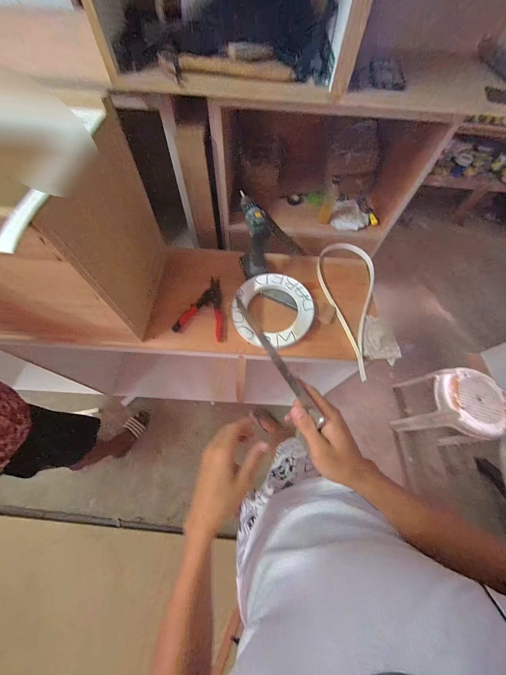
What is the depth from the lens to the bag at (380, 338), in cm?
68.4
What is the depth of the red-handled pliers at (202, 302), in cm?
71.2
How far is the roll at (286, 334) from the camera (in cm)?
70.2
